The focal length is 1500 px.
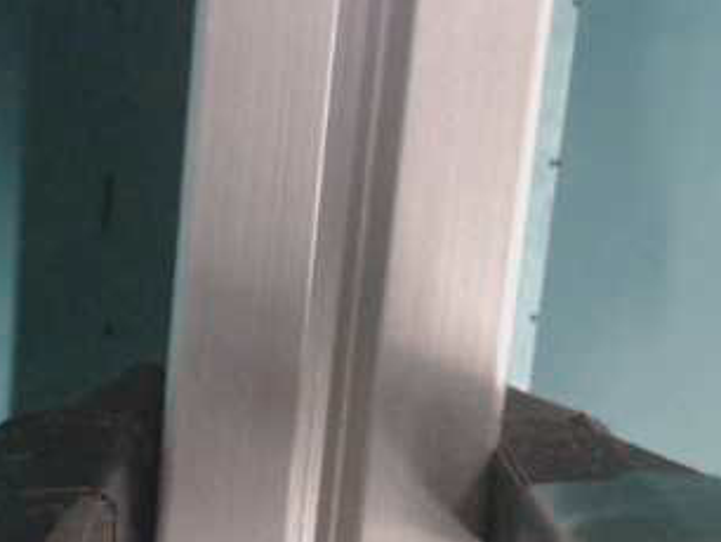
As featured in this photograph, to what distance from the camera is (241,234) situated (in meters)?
0.12

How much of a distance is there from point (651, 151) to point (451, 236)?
2.55 inches

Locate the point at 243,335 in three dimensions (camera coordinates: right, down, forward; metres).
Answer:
(-0.009, 0.005, 0.119)

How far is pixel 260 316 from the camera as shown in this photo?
0.12 m

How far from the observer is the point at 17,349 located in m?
0.17

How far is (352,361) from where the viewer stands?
0.397 feet

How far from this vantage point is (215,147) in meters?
0.12

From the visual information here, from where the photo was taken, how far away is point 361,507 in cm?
12.0

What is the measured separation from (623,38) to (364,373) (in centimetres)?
7.1

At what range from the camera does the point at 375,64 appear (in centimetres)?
11.8

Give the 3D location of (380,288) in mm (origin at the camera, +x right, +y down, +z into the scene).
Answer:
(2, 1, 118)

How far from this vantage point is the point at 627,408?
0.18m

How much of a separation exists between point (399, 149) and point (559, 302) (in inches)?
2.67

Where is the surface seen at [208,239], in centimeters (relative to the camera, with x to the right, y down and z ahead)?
(-1.2, -0.2, 11.8)

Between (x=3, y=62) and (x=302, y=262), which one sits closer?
(x=302, y=262)

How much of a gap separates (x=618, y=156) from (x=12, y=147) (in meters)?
0.07

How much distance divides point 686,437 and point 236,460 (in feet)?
0.26

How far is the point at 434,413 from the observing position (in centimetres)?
11.9

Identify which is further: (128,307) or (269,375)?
(128,307)
